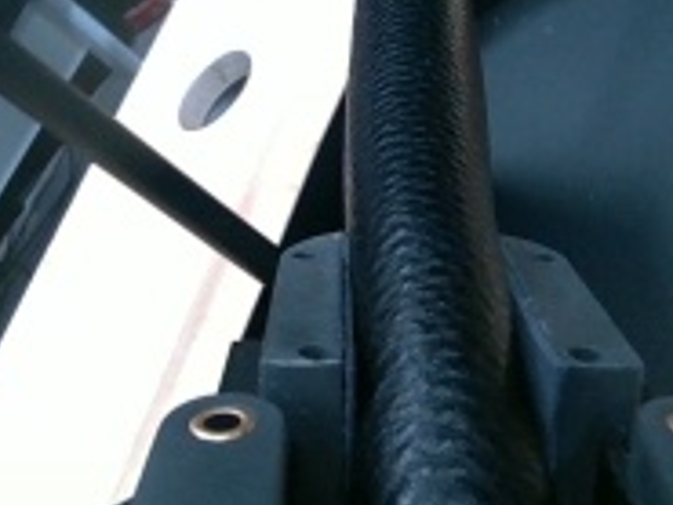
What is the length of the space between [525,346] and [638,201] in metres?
0.145

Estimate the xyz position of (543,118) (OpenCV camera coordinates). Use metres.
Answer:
(0.066, -0.043, 0.252)

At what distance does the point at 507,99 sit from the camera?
0.871ft

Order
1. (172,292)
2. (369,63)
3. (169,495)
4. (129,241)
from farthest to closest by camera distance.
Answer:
(129,241), (172,292), (369,63), (169,495)

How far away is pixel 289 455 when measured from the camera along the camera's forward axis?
0.071 meters

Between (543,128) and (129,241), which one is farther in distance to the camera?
(129,241)

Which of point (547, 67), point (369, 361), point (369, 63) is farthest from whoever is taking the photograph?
point (547, 67)

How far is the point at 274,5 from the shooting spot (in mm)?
405

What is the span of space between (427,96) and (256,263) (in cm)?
10.6

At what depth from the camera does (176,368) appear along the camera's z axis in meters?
0.304

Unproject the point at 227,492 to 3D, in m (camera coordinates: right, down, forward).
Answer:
(-0.009, 0.020, 0.064)

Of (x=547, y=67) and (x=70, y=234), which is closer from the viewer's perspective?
(x=547, y=67)

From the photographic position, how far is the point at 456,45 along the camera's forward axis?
151mm

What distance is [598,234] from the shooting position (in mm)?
218

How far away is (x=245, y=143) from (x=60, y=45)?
136.2cm

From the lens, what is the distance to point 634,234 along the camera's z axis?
0.211 m

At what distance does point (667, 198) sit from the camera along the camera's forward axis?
212 millimetres

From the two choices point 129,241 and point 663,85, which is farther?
point 129,241

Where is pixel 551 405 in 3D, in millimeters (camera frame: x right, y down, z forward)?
(22, 15, 79)

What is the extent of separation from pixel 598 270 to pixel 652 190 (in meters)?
0.027

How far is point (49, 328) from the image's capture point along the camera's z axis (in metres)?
0.374

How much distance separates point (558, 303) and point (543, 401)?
0.014 m
